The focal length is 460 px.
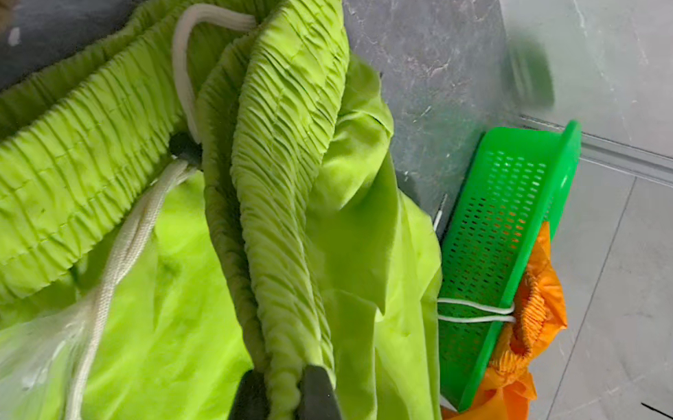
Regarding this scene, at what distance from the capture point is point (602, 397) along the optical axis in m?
0.813

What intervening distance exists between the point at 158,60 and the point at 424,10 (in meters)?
0.268

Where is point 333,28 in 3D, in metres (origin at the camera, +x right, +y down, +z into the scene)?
(-0.001, -0.058, 0.152)

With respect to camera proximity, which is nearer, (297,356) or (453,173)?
(297,356)

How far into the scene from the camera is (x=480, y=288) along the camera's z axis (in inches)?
22.77

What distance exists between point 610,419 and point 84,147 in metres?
0.887

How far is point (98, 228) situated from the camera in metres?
0.137

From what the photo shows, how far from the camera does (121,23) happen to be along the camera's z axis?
14.9cm

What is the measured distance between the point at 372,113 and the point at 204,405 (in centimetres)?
14.0

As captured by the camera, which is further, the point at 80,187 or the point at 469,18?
the point at 469,18

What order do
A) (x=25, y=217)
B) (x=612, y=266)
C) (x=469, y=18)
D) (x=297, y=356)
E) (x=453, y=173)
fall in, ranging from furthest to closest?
1. (x=612, y=266)
2. (x=453, y=173)
3. (x=469, y=18)
4. (x=25, y=217)
5. (x=297, y=356)

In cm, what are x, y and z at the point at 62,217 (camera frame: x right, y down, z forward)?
(-8.0, 0.2, 12.8)

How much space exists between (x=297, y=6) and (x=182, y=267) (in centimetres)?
10.8

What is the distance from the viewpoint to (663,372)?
0.787 metres

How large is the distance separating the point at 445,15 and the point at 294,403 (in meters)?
0.368

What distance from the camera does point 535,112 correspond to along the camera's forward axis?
2.706ft

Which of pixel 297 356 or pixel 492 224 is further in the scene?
pixel 492 224

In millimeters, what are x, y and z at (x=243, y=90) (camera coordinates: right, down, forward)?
(-26, -32, 124)

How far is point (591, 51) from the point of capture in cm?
57.6

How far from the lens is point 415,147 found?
43.6cm

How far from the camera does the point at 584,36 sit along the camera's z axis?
55.0cm

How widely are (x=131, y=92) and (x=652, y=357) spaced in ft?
2.896

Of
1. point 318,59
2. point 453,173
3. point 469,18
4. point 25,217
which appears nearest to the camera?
point 25,217
